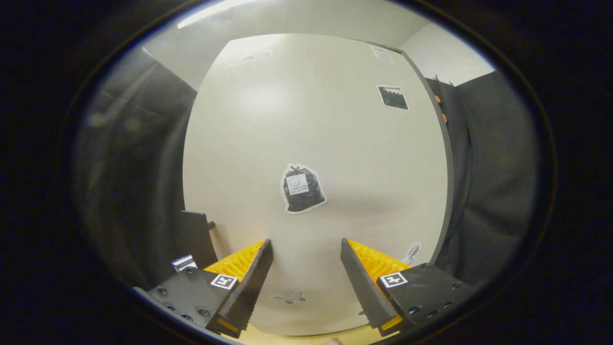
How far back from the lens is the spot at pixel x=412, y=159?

Estimated at 15.3 centimetres.

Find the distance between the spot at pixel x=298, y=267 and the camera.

14.6 centimetres.

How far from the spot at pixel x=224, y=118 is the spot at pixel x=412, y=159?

About 22.5 centimetres.

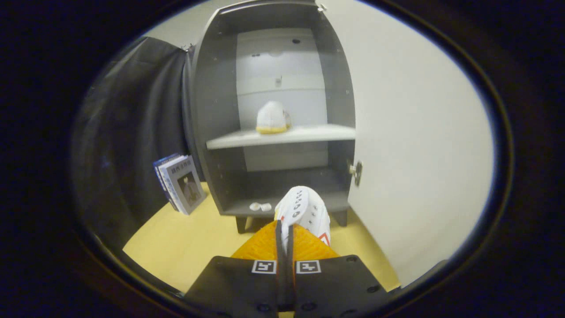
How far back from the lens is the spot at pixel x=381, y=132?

Estimated at 19.9 centimetres.

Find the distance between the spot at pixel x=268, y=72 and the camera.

45.2 centimetres.

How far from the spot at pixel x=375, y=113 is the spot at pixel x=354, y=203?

About 23.4 centimetres.

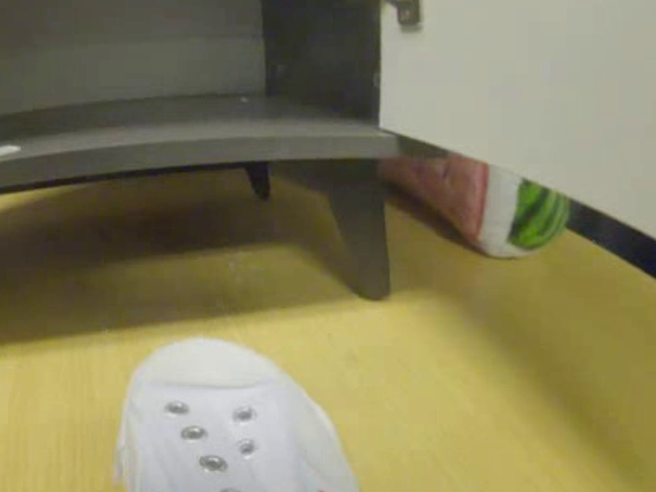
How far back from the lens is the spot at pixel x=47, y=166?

Estimated at 22.4 centimetres.

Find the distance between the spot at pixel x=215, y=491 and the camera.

14.3 centimetres.

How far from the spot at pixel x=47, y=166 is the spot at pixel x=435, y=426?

About 23.4 centimetres.

